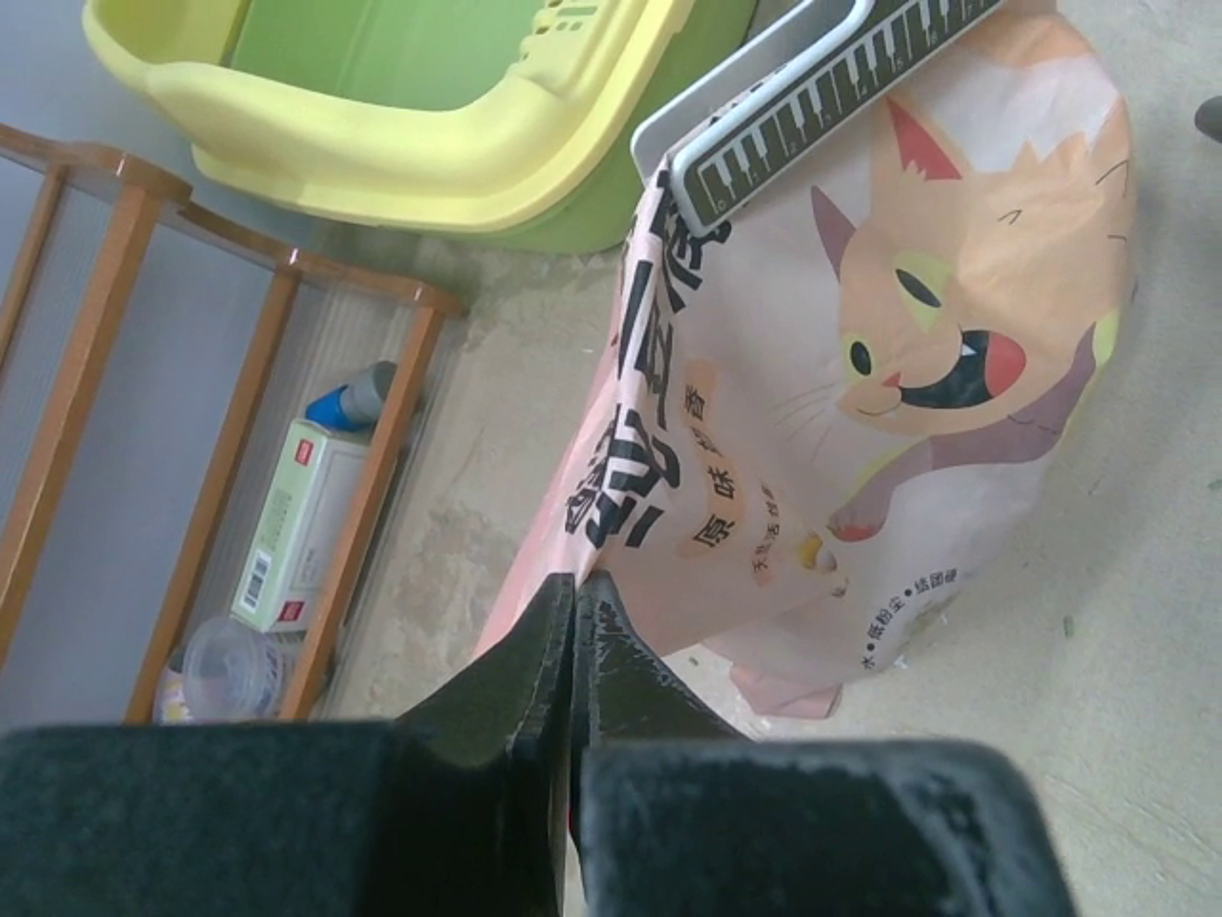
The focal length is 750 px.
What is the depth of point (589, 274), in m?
0.386
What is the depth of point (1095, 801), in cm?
23.1
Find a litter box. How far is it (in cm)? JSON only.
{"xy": [482, 119], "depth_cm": 28.6}
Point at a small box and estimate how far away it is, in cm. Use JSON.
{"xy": [319, 463], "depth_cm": 38.8}
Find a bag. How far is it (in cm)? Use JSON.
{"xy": [842, 381], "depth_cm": 18.2}
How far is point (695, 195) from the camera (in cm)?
15.4
